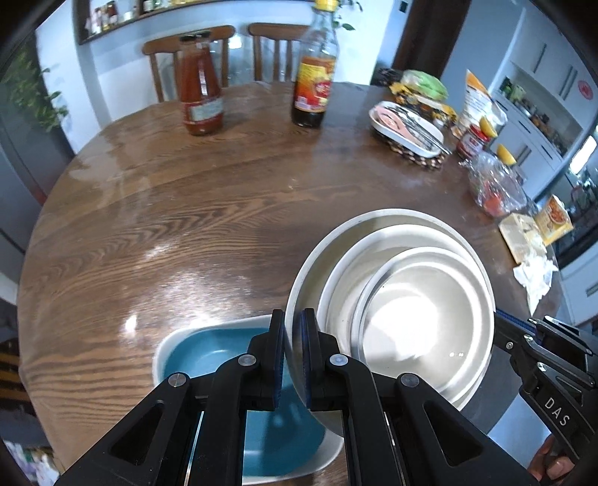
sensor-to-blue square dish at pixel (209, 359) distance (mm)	174
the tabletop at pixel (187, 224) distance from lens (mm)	249
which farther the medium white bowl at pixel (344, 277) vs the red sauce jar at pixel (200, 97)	red sauce jar
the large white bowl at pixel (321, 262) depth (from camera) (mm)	122
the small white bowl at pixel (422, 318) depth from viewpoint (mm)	134
